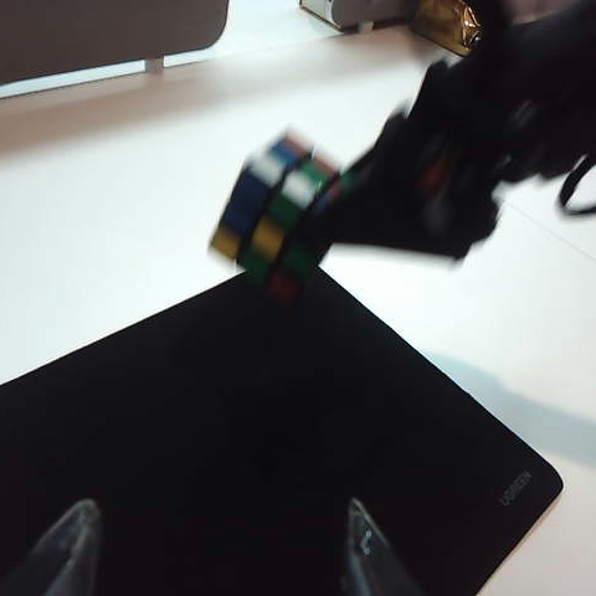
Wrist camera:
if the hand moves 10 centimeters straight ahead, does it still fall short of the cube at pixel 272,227 yes
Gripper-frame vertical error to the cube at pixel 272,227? down 2.7 centimeters
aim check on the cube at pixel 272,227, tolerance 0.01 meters no
